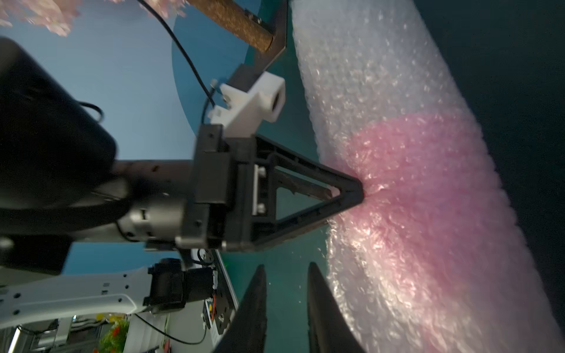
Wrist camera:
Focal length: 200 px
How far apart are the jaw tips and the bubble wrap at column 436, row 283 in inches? Roughly 3.0 in.
